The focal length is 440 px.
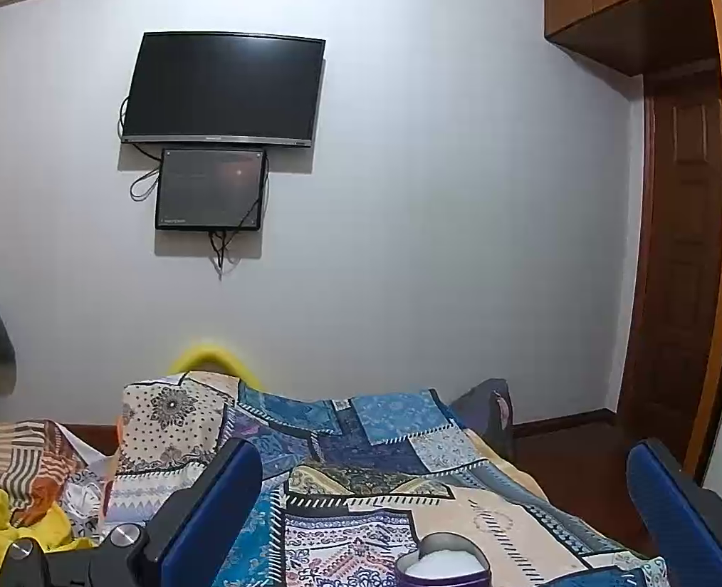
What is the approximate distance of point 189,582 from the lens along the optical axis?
7.4 cm

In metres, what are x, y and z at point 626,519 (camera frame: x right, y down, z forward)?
(0.974, 0.863, 1.266)

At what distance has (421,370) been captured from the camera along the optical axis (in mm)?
1818

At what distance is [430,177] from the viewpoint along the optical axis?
173.0cm

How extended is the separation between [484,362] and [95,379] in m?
1.68

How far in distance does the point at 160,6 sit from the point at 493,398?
212.2cm

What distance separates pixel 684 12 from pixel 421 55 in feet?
3.73

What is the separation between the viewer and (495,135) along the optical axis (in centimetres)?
178.0

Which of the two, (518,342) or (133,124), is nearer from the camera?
(133,124)

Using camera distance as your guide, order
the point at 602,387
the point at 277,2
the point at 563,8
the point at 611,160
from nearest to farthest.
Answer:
the point at 277,2 → the point at 563,8 → the point at 611,160 → the point at 602,387

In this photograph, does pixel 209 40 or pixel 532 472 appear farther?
pixel 532 472

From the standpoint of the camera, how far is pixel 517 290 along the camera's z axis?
1.90m

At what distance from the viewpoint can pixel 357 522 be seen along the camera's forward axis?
49.9cm

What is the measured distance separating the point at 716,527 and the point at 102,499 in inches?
32.46

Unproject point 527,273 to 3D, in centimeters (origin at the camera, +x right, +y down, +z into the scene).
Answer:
(75.7, -9.9, 190.3)

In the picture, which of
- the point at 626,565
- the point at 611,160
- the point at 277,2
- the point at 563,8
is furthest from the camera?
the point at 611,160

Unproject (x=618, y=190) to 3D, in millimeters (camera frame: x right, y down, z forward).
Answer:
(1345, -577, 1998)

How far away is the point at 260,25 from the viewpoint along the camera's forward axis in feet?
4.85

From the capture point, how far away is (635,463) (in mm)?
89

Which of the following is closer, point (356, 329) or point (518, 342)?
point (356, 329)

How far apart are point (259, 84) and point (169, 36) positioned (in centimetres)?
43.5

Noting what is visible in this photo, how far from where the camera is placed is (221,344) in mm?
1602

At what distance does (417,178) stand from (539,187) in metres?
0.61
